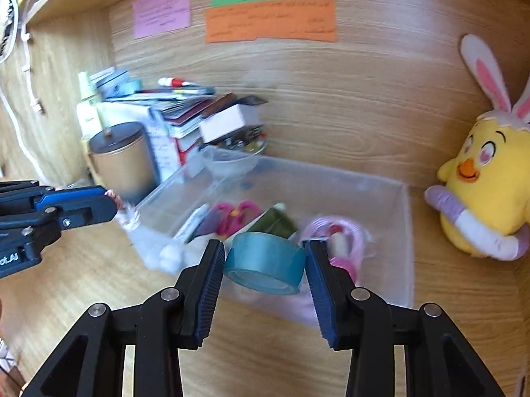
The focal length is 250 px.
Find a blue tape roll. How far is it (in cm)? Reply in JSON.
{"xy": [266, 263], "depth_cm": 10.3}
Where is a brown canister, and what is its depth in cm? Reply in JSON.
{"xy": [121, 156], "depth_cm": 29.3}
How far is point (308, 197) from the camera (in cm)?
30.6
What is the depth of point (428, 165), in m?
0.325
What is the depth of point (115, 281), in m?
0.239
